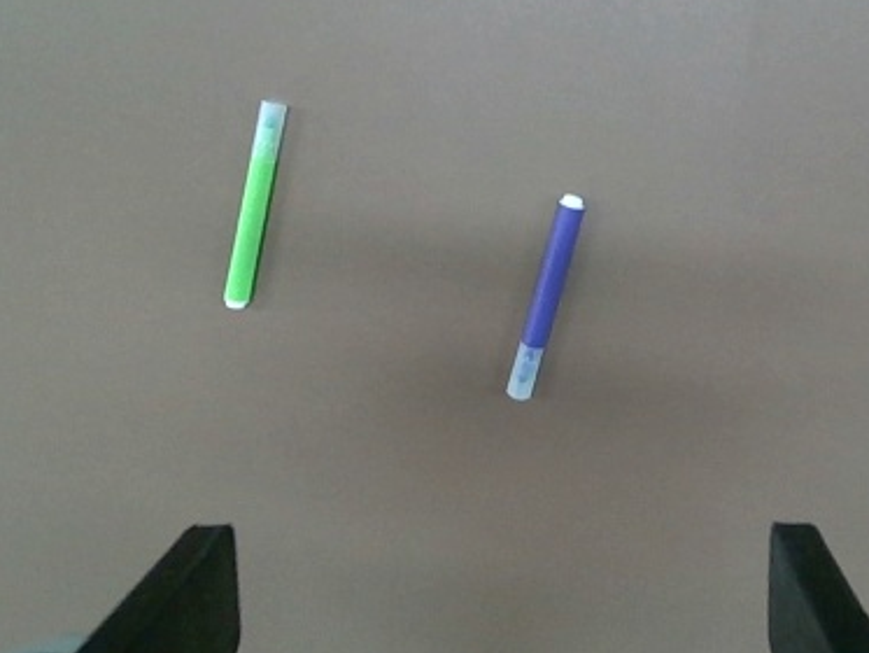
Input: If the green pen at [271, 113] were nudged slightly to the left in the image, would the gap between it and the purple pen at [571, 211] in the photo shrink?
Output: no
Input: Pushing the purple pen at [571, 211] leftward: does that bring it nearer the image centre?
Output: yes
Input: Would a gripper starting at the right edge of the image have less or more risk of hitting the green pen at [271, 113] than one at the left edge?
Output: less
